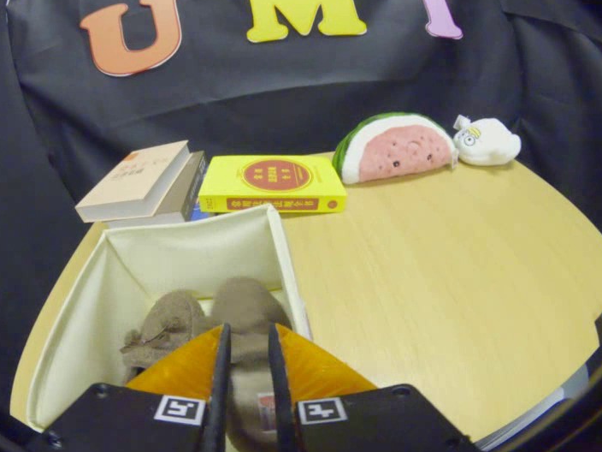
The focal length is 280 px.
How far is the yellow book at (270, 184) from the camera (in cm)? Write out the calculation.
Actual size ≈ 26.0 cm
Opposite edges: (202, 184), (342, 184)
Size in pixels = 342 - 202 = 140 px
Depth = focal length · actual size / size in pixels = 280 · 26.0 / 140 = 52.0 cm
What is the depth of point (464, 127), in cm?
54.9
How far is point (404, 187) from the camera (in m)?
0.54
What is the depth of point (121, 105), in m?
0.72
